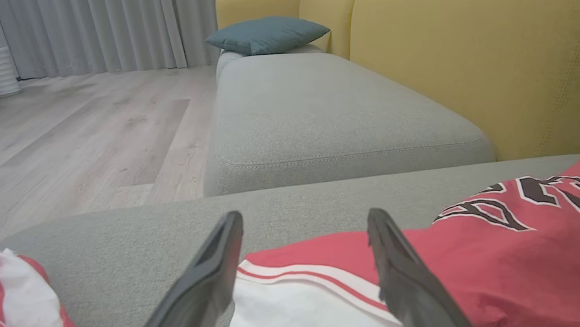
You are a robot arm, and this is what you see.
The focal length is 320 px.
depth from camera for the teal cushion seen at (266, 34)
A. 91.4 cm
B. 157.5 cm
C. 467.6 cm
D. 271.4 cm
B. 157.5 cm

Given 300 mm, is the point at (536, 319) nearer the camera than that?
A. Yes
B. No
A. Yes

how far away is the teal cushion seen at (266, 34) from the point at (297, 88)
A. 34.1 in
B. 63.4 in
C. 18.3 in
A. 34.1 in

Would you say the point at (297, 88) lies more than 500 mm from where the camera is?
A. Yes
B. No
A. Yes

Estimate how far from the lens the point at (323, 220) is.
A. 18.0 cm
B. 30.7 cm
B. 30.7 cm

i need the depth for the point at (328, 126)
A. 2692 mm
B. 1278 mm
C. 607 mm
C. 607 mm

